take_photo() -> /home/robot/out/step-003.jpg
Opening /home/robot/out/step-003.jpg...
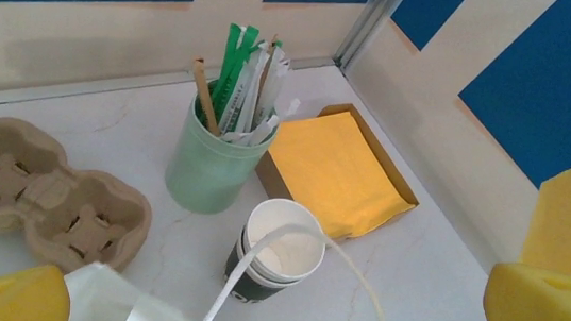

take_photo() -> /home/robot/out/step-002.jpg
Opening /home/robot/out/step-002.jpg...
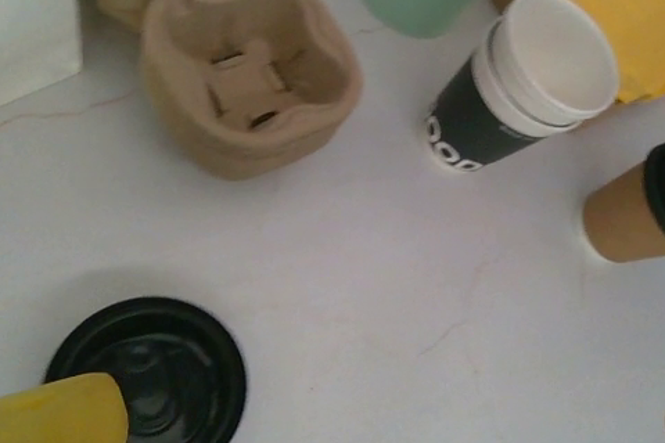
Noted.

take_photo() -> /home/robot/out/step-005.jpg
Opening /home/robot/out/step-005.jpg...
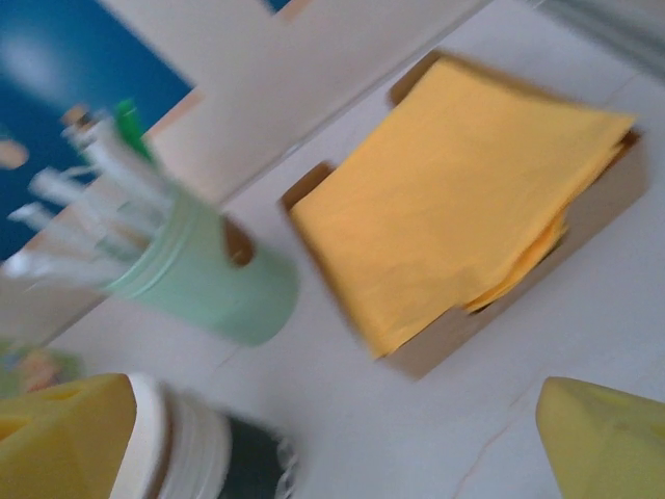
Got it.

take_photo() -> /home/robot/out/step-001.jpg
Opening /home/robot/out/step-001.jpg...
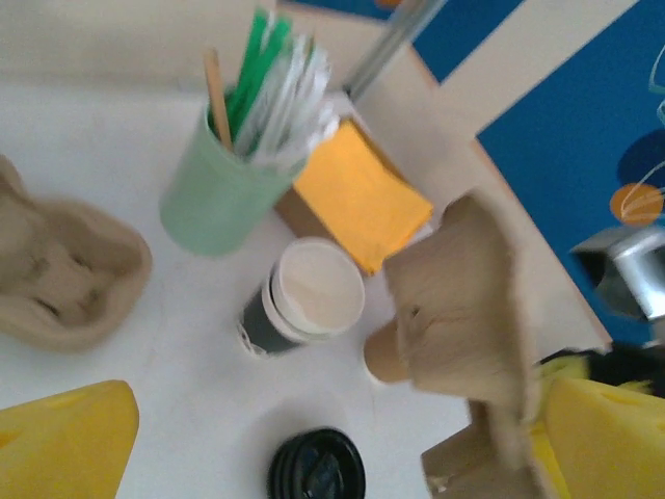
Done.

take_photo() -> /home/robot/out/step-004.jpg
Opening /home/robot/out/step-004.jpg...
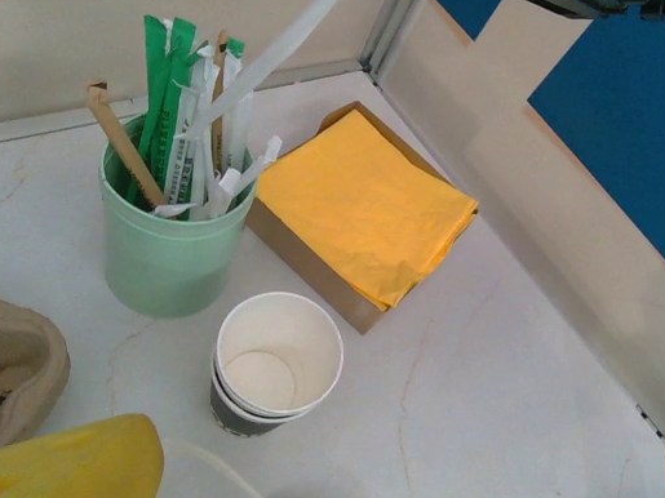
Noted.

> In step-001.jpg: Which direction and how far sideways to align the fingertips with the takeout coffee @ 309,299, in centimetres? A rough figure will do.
2 left
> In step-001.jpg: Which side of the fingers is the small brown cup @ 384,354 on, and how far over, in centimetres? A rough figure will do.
5 right
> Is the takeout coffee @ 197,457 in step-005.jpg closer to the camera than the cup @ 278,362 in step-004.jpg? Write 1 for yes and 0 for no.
1
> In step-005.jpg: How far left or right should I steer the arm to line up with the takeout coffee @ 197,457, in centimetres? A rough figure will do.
8 left
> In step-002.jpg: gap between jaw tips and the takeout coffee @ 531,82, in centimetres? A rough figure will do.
26
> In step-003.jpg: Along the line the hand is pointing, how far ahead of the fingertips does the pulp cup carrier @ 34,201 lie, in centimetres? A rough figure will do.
27
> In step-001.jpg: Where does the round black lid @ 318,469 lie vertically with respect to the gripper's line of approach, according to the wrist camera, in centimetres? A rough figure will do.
28 down
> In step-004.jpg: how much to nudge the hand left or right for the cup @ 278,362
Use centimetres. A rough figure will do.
11 left
